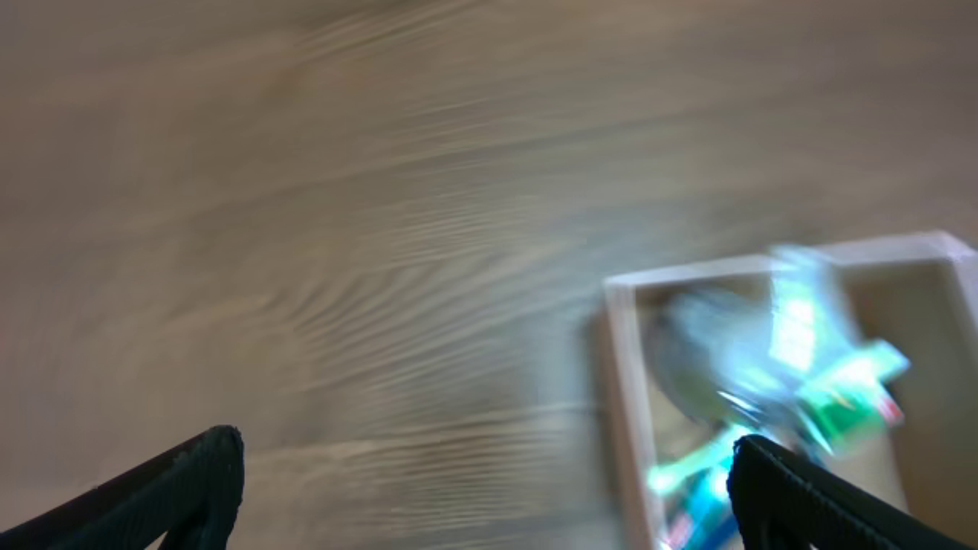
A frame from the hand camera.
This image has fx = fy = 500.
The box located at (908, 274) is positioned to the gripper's right.
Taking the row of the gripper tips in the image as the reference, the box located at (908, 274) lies above it.
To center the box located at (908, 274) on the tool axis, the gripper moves 25 centimetres to the right and 6 centimetres down.
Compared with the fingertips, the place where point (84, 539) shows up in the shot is lower.
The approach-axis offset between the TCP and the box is 19 centimetres.
